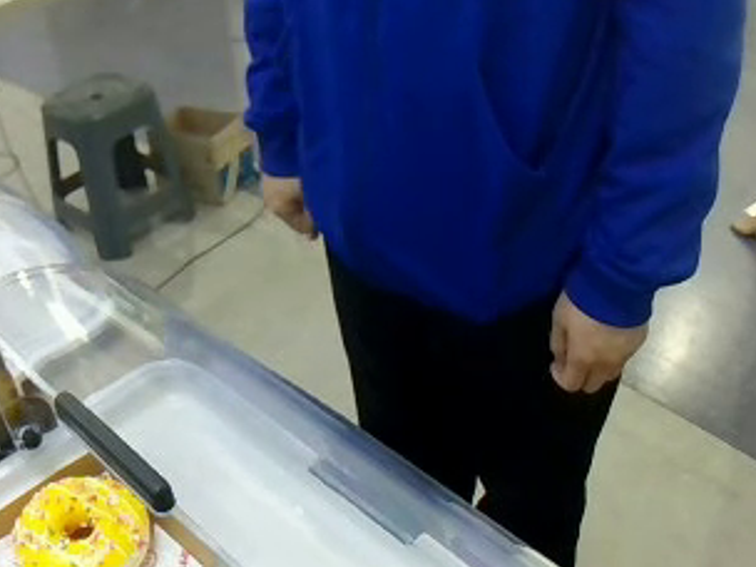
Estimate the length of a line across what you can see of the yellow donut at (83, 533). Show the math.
Actual span ≈ 9.5 cm
Opposite edges: (13, 538), (150, 538)
Span in pixels = 150 − 13 = 137 px
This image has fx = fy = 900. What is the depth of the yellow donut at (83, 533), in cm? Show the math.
Depth = focal length × actual span / span in pixels = 900 × 9.5 / 137 = 62.4 cm
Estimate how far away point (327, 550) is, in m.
0.46
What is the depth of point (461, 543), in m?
0.44
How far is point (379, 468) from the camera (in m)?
0.50
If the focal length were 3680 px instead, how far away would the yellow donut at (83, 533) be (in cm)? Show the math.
Depth = focal length × actual span / span in pixels = 3680 × 9.5 / 137 = 255.2 cm
